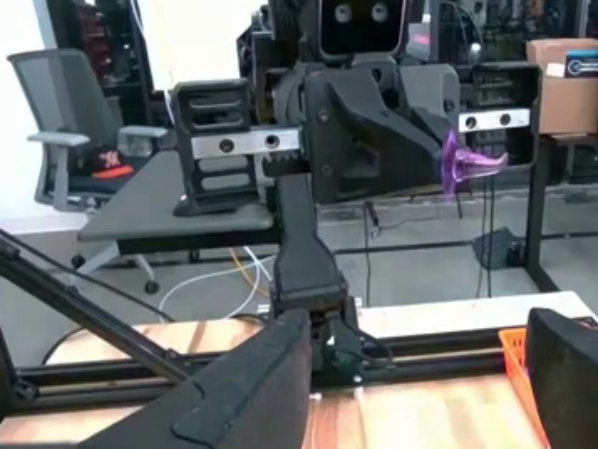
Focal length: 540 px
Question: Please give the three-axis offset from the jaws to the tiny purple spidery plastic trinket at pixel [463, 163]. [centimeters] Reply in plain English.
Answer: Estimate: 2.3 cm to the right, 0.9 cm up and 11.1 cm forward.

